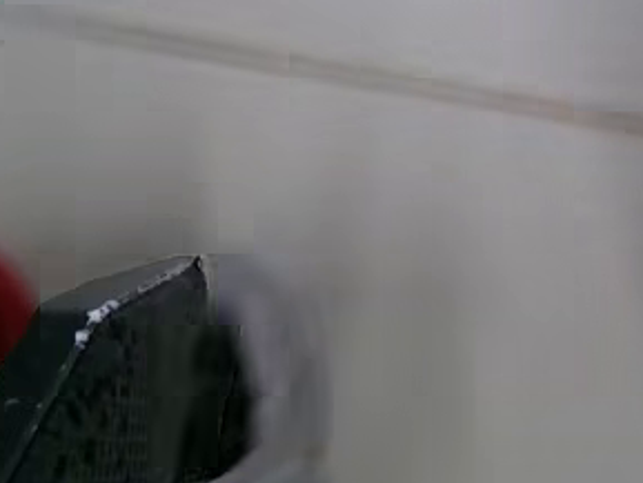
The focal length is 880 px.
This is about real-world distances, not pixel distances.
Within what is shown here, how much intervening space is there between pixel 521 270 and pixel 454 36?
0.212ft

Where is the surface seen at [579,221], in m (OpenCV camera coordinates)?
(0.060, -0.005, 0.197)

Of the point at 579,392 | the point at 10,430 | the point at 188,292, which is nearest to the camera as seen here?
the point at 10,430

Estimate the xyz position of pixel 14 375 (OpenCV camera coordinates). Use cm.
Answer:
(-2.3, 1.0, 7.1)

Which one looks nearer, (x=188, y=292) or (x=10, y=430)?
(x=10, y=430)

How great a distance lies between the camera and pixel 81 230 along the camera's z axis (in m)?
0.207

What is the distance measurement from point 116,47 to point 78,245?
0.054 metres

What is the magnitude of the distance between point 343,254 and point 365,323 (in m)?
0.017

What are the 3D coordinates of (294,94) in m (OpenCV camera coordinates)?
(-0.006, -0.036, 0.217)

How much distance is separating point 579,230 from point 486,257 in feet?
0.075

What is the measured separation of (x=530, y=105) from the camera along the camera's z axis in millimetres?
210

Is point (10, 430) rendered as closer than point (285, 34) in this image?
Yes

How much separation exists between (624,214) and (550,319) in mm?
32

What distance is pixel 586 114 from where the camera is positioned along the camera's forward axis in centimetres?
20.7

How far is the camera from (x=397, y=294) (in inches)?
7.63

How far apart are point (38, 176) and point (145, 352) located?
5.49 inches

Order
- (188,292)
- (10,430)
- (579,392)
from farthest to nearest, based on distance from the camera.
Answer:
(579,392), (188,292), (10,430)

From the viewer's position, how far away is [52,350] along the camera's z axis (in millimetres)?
73

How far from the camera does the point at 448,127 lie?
8.26 inches

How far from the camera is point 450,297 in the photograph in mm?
193

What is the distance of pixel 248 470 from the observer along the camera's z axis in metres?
0.148

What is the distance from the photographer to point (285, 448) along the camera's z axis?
15.6cm
